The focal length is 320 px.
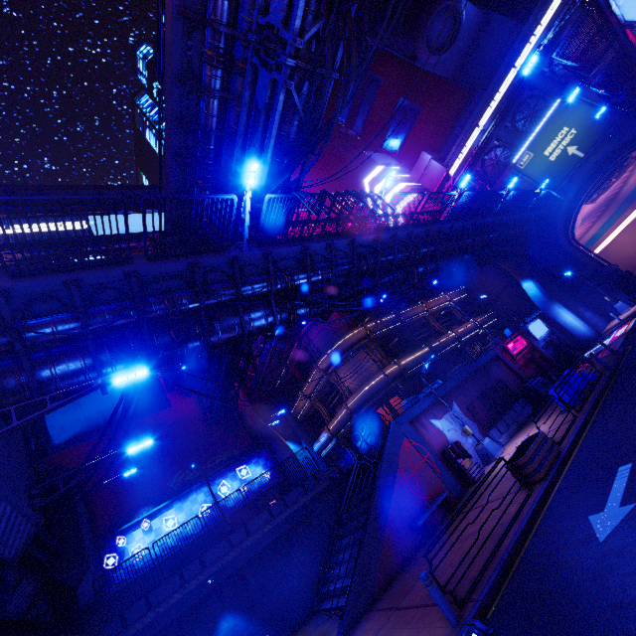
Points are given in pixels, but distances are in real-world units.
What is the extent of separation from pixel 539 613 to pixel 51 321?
13259 millimetres

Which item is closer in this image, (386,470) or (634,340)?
(386,470)

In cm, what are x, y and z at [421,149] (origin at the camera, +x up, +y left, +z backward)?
(2792, -1722, -5272)

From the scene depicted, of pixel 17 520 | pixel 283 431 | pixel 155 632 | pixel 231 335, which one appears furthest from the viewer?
pixel 283 431

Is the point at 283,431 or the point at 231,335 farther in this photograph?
the point at 283,431

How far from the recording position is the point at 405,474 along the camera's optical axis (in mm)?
15562

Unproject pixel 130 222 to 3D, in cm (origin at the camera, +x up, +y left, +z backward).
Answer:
(1189, 2323, -3944)

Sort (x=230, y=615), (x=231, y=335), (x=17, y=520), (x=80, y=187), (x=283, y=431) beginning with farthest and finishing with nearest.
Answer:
(x=80, y=187)
(x=283, y=431)
(x=230, y=615)
(x=231, y=335)
(x=17, y=520)

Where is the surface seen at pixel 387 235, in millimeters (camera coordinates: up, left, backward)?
(4619, -3845, -17703)

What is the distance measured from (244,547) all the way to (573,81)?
46.8 meters

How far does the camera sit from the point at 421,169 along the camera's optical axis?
4591 cm

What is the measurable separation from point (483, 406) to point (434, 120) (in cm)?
4794

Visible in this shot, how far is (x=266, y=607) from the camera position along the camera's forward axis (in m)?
15.5

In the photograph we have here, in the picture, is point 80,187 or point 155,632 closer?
point 155,632

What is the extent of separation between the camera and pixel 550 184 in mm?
33531

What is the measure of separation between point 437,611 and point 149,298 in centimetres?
1216

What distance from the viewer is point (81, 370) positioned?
9617mm

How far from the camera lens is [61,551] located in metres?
13.3

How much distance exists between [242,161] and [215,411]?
20.3 meters

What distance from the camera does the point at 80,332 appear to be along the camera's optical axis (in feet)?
28.0

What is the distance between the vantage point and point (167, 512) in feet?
72.0

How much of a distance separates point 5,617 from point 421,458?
1756 cm

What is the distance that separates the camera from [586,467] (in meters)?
9.59
